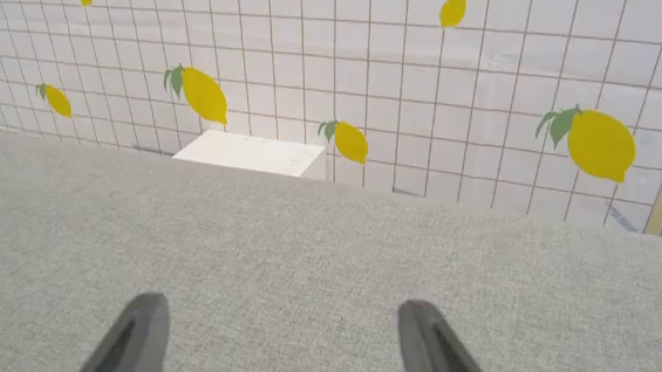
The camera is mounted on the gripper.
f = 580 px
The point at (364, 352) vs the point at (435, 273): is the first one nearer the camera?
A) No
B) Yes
B
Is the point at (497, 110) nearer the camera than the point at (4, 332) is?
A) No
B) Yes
A
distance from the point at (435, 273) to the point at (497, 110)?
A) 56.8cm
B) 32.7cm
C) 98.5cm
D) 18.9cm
A
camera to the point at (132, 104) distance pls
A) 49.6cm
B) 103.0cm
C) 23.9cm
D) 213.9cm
B
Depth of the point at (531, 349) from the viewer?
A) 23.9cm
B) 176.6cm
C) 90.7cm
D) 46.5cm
A
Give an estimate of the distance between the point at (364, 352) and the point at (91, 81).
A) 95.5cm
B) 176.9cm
A
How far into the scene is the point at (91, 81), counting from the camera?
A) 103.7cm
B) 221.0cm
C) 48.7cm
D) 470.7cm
A
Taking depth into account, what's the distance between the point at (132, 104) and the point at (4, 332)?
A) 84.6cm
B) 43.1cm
A
